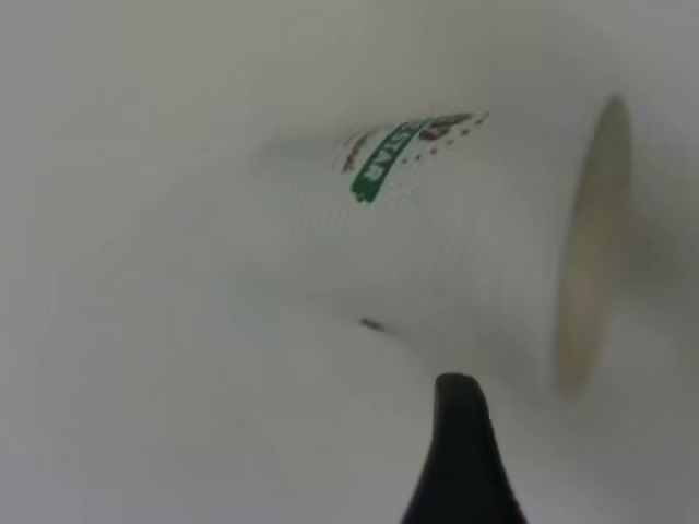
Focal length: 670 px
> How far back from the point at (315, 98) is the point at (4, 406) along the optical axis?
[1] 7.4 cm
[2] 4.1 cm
1
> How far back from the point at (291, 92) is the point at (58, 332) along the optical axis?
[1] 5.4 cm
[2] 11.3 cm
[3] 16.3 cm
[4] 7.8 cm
1
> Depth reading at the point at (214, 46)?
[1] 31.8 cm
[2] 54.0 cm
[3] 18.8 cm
1
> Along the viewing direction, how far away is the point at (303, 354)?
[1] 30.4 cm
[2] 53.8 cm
1
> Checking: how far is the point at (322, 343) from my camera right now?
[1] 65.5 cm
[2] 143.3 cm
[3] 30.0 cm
3
